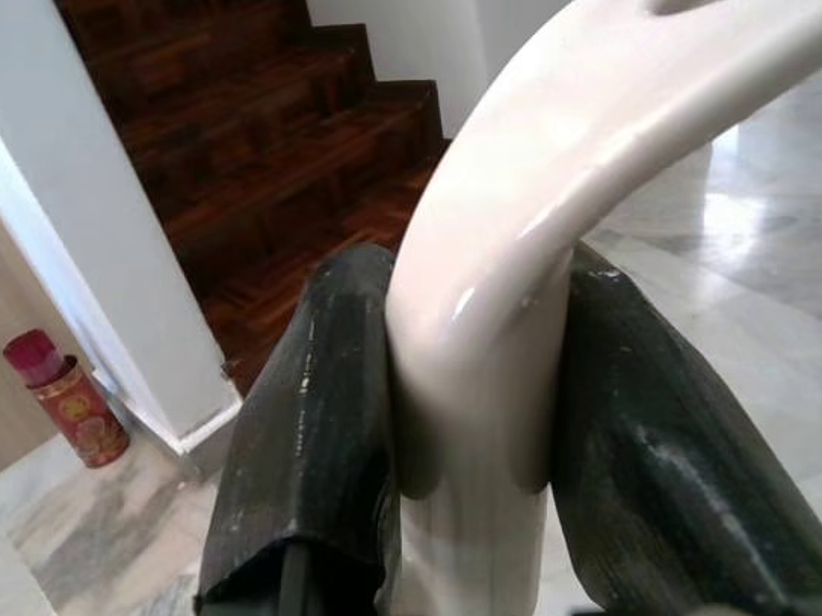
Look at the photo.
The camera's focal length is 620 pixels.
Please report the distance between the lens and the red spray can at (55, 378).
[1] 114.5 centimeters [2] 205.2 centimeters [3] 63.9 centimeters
[1] 114.5 centimeters

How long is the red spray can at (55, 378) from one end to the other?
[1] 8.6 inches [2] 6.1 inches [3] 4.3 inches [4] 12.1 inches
[4] 12.1 inches

